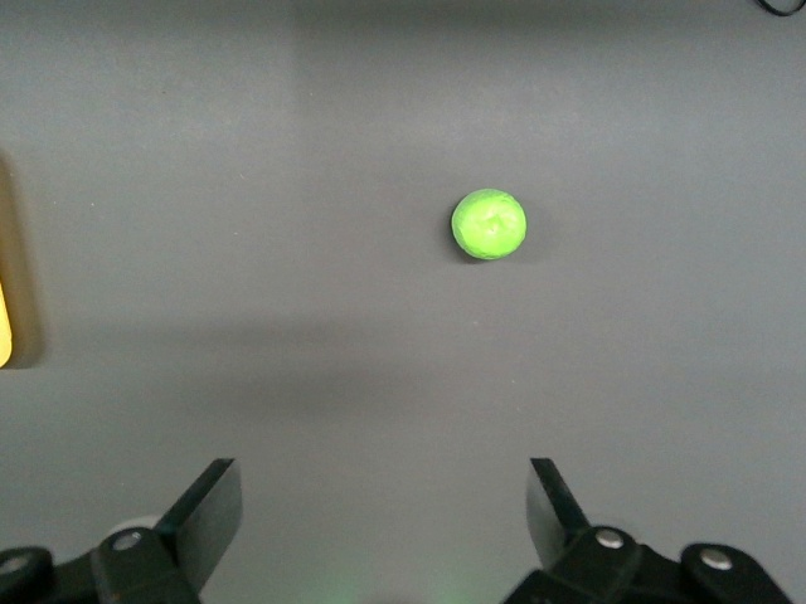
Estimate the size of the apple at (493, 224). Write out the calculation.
Physical size ≈ 7.6 cm
Endpoints: (450, 224), (527, 224)
Apparent size = 527 − 450 = 77 px
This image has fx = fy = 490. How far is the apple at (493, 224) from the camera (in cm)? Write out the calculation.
Depth = focal length × physical size / apparent size = 490 × 7.6 / 77 = 48.4 cm
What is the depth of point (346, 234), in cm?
54.0
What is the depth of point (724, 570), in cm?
9.2
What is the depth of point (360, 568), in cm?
63.5
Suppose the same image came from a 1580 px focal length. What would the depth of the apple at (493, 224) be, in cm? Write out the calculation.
Depth = focal length × physical size / apparent size = 1580 × 7.6 / 77 = 155.9 cm
